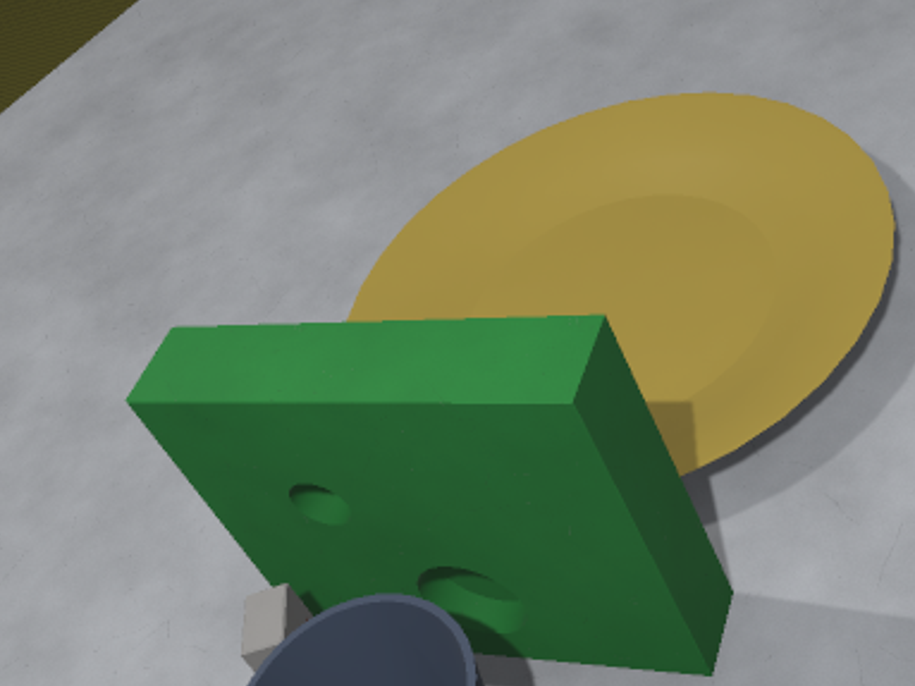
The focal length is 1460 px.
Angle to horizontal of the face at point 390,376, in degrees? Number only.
0
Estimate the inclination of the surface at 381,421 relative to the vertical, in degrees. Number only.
0
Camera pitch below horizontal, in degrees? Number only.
39
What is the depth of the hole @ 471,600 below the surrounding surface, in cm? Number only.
1.4
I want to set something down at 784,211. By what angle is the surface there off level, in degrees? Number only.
17
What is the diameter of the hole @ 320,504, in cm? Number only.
2.4
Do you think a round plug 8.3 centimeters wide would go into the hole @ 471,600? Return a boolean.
false
